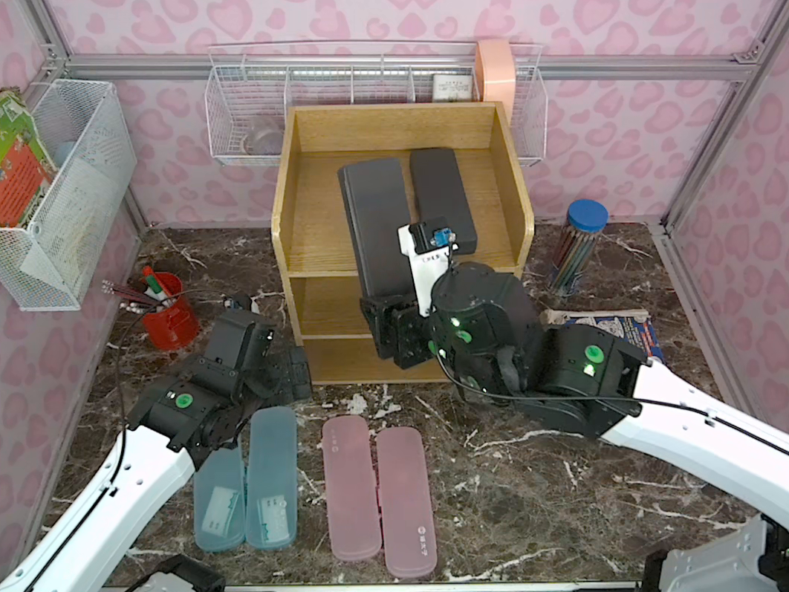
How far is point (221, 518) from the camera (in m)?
0.829
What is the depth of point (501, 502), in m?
0.858
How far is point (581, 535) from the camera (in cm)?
82.3
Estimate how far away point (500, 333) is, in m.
0.442
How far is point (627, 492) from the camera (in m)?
0.858
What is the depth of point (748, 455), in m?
0.412
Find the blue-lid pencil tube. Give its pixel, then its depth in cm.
(588, 218), 96.4 cm
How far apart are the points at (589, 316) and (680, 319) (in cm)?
19.1
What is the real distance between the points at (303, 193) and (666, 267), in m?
0.794
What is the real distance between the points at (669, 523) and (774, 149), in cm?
65.6
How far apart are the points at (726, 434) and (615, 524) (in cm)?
49.6
